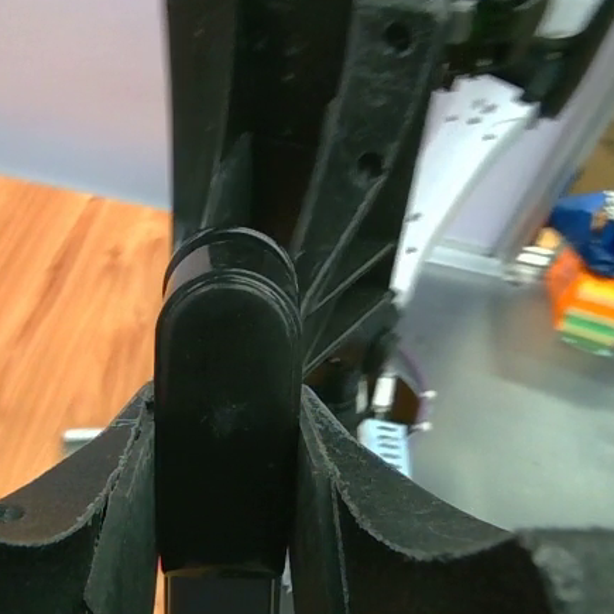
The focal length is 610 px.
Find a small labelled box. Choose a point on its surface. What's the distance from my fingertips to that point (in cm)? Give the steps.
Where the fingertips would meet: at (226, 395), depth ≈ 14.9 cm
Small labelled box: at (593, 302), depth ≈ 72.5 cm
Ahead = object depth − fingertip depth = 72.5 − 14.9 = 57.6 cm
Right of the fingertips ≈ 43.3 cm
Down from the fingertips ≈ -4.2 cm
Total distance = √(ahead² + right² + down²) = √(57.6² + 43.3² + (-4.2)²) = 72.2 cm
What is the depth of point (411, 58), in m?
0.153
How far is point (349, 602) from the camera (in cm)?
6.5
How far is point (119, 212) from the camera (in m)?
0.770
